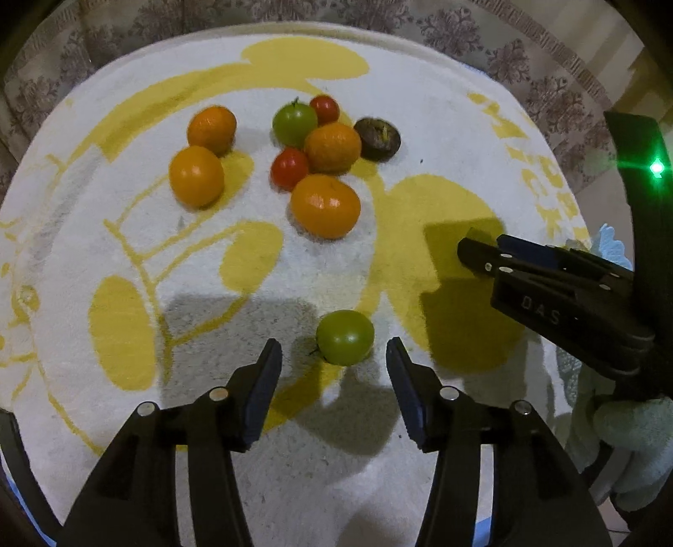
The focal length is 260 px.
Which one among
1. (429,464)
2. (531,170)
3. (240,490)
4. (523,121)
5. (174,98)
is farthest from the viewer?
(523,121)

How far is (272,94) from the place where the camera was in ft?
0.614

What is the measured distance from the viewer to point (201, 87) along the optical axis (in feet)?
0.577

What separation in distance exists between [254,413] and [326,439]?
0.075 meters

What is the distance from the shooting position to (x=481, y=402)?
5.80 inches

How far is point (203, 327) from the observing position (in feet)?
0.432

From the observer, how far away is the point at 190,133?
0.445 ft

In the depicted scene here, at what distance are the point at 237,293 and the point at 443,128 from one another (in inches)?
9.50

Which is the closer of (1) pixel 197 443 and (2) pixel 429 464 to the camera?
(1) pixel 197 443

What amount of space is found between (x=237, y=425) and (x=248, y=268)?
99mm

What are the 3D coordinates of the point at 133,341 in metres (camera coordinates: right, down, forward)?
(-0.121, 0.039, 0.118)

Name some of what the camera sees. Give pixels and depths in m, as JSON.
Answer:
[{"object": "towel", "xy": [420, 126], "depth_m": 0.208}]

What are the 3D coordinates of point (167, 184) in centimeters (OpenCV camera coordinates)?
(-11.9, -6.6, 14.8)

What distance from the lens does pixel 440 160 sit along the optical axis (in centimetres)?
20.0

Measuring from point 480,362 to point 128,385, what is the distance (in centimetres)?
23.4

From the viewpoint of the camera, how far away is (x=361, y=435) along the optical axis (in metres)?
0.131

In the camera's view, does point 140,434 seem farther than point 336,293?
No

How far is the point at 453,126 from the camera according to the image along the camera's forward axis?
217 millimetres
